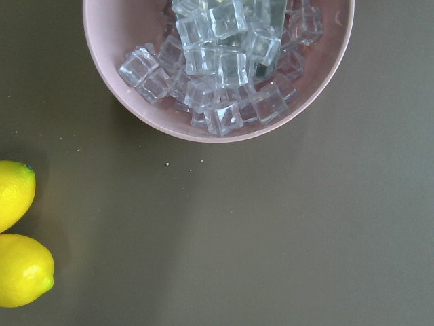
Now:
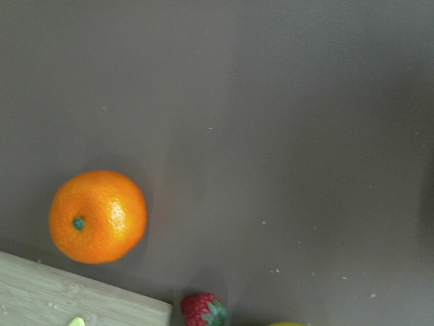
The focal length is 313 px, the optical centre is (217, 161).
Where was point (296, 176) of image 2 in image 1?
[33, 63]
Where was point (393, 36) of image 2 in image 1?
out of view
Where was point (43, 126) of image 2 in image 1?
out of view
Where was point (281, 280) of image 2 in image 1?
[19, 139]
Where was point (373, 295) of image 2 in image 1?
[79, 151]
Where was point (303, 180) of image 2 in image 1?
[38, 66]
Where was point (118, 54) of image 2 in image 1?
out of view
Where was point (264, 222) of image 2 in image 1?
[9, 96]
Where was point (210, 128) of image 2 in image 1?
out of view
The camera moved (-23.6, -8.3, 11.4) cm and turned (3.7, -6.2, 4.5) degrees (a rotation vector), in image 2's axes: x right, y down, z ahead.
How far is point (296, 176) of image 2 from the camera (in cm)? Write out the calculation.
Match in image 1: (33, 63)
Lens distortion: small
Without the rotation = (33, 63) rotated by (-3.7, 6.2, -4.5) degrees = (73, 102)
Disparity in x = 73 − 296 = -223 px
Pixels from centre = 73 − 217 = -144 px
Depth = (focal length × move right − pixels from centre × move ahead) ÷ disparity = (313 × (-23.6) − (-144) × 11.4) ÷ (-223) = (-7386.8 − (-1641.6)) ÷ (-223) = -5745.2 ÷ (-223) = 25.8 cm
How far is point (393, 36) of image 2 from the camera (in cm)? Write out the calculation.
Match in image 1: out of view, so can't triangulate
Depth by eye ≈ 24.6 cm
